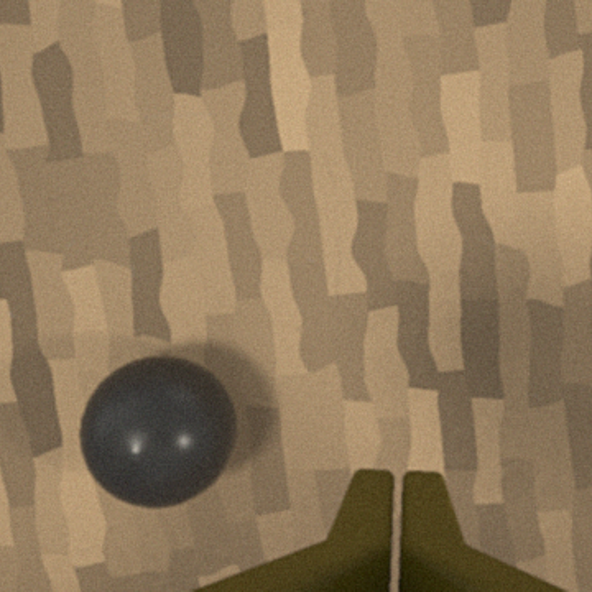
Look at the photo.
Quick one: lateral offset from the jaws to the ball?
left by 5.9 cm
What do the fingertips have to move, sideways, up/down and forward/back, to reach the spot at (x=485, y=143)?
right by 2.3 cm / up by 5.8 cm / forward by 12.0 cm
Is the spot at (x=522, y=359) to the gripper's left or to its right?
right
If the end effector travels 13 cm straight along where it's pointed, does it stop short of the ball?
no
